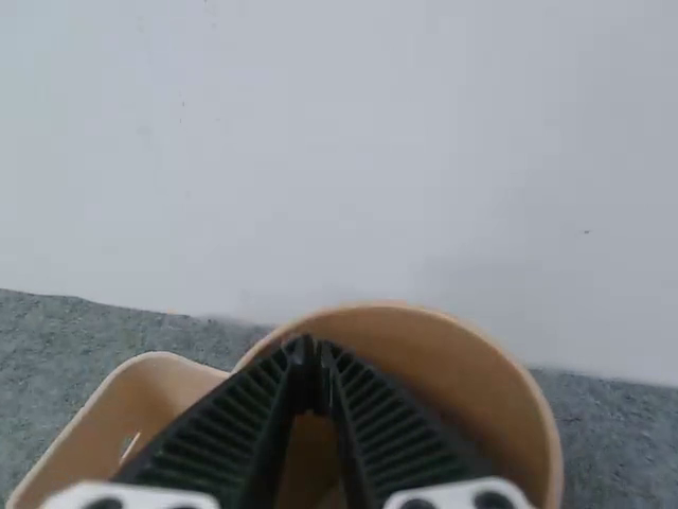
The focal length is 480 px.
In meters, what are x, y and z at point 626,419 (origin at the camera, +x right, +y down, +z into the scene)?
(0.194, 0.115, 0.337)

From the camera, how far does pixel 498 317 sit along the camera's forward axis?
352 millimetres

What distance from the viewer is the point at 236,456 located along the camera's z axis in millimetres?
85

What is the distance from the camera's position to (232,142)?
31.0 cm

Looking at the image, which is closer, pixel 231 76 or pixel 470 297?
pixel 231 76

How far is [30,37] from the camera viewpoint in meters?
0.297

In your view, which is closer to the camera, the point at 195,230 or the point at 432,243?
the point at 432,243

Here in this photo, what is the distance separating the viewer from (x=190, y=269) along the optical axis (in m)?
0.390

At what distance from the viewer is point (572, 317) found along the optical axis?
1.107ft

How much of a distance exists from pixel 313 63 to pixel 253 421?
0.223m

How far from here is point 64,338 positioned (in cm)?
38.6

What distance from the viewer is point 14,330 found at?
0.390m

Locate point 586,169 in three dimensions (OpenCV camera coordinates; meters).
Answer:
(0.133, -0.048, 0.271)

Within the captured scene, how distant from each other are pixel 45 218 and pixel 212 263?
0.143 metres

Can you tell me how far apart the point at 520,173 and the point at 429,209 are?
59 mm

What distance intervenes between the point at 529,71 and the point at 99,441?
255mm

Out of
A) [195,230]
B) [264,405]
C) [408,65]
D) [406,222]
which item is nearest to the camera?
[264,405]
